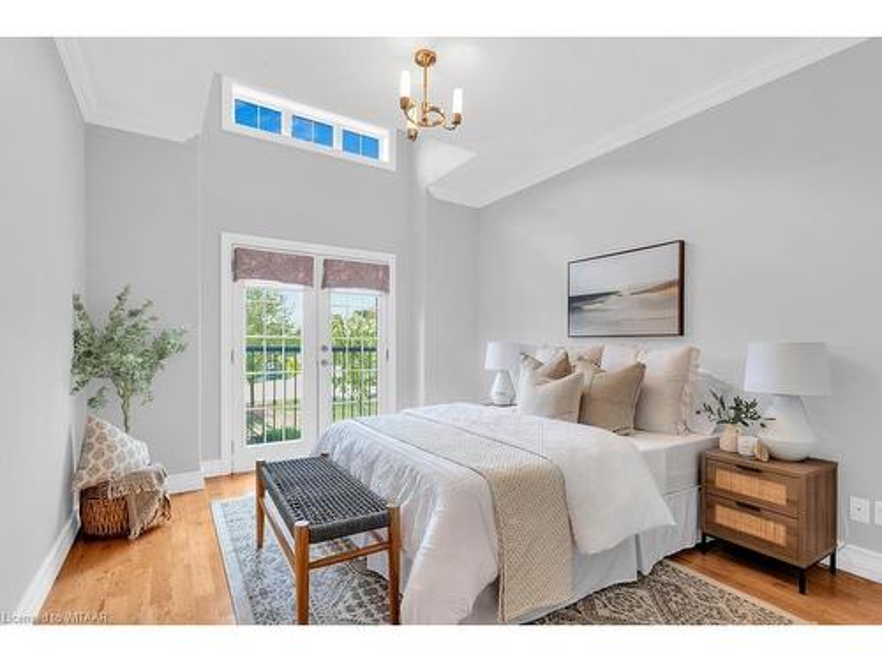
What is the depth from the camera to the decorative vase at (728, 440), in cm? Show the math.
Edges: (728, 423), (728, 452)
Actual span across the line of sight ≈ 15.6 cm
Span in pixels = 452 − 423 = 29 px
Focal length ≈ 450 px
Depth = focal length × actual span / span in pixels = 450 × 15.6 / 29 = 242.1 cm
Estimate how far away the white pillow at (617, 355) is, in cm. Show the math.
Edges: (601, 357), (638, 357)
Actual span across the line of sight ≈ 25.9 cm
Span in pixels = 638 − 601 = 37 px
Depth = focal length × actual span / span in pixels = 450 × 25.9 / 37 = 315.0 cm
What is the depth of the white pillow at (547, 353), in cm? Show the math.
Edges: (534, 353), (564, 350)
Actual span across the line of sight ≈ 25.4 cm
Span in pixels = √((564 − 534)² + (353 − 350)²) = 30 px
Depth = focal length × actual span / span in pixels = 450 × 25.4 / 30 = 381.0 cm
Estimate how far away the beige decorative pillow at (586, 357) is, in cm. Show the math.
Edges: (573, 356), (602, 356)
Actual span across the line of sight ≈ 21.6 cm
Span in pixels = 602 − 573 = 29 px
Depth = focal length × actual span / span in pixels = 450 × 21.6 / 29 = 335.2 cm
